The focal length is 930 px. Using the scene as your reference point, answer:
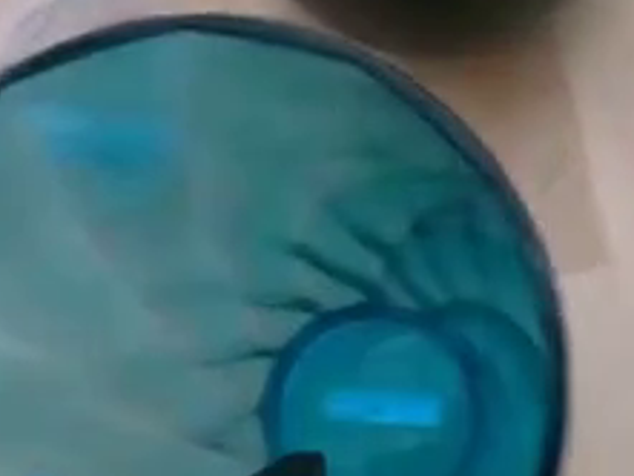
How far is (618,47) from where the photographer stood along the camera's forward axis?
262 mm

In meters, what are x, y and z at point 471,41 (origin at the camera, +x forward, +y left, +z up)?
(0.241, -0.041, 0.051)

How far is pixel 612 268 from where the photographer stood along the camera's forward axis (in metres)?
0.250

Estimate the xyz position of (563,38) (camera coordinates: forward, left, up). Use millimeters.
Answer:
(267, -72, 58)

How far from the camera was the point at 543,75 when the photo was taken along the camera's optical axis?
26.5 centimetres

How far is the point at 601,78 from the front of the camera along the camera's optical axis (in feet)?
0.857

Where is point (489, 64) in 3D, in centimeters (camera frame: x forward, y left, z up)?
(27.0, -5.1, 5.0)

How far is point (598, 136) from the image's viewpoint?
0.258m

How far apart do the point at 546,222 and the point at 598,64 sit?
49mm

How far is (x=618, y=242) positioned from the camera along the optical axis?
251 millimetres

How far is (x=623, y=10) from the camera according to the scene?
26.4 centimetres

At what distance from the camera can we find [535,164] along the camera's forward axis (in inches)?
10.26

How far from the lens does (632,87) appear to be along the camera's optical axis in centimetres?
25.9
